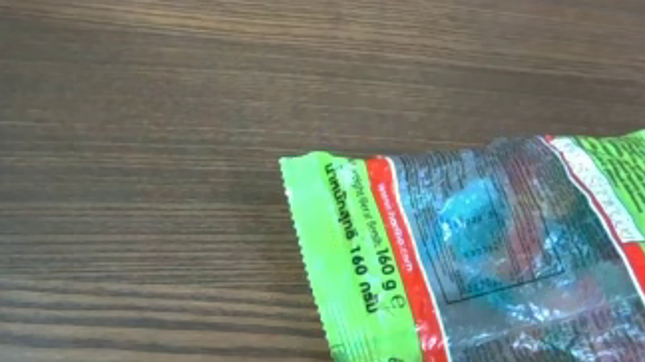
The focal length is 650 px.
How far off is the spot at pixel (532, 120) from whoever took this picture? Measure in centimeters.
Around 29.7 centimeters.
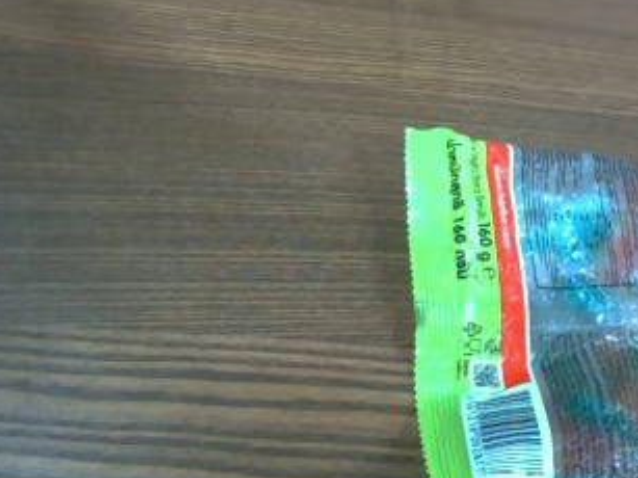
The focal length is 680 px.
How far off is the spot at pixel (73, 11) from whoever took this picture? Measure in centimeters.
Around 28.7 centimeters.
